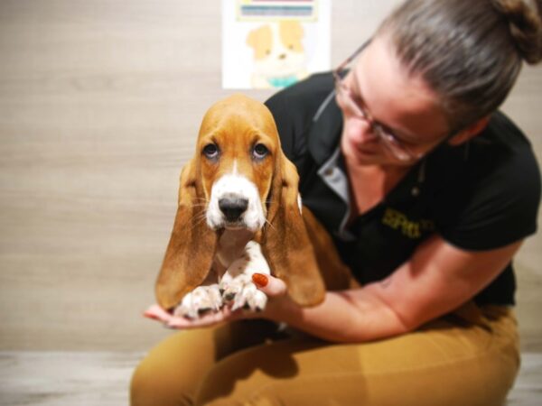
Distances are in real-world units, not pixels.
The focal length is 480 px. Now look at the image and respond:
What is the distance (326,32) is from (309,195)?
23 centimetres

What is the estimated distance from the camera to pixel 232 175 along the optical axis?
46 cm

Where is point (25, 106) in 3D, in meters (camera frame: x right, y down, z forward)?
(-0.36, -0.14, 0.70)

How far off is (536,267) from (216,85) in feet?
4.20

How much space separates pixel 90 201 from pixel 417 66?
0.60 meters

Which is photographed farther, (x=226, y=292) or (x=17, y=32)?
(x=17, y=32)

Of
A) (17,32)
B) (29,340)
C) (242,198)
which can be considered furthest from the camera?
(29,340)

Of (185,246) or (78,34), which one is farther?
(78,34)

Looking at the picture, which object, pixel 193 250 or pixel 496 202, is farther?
pixel 496 202

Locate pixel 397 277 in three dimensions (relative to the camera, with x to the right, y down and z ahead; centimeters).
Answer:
(38, 22, 145)

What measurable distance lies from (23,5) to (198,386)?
3.42 feet

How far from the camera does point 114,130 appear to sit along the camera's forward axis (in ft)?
2.35

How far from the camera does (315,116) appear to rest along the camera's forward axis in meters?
0.74

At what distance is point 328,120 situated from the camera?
0.79 m

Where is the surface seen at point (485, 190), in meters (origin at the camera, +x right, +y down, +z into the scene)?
(0.58, -0.03, 1.31)

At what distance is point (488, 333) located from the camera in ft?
5.26

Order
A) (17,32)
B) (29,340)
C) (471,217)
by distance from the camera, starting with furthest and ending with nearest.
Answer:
(471,217), (29,340), (17,32)

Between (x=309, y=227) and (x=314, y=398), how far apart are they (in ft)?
2.53

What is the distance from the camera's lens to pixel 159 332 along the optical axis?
43.0 inches

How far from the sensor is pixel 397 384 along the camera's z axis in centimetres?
138

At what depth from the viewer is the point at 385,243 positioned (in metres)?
1.25

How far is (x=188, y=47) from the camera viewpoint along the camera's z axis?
2.31 feet

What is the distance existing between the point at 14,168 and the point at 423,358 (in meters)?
1.23
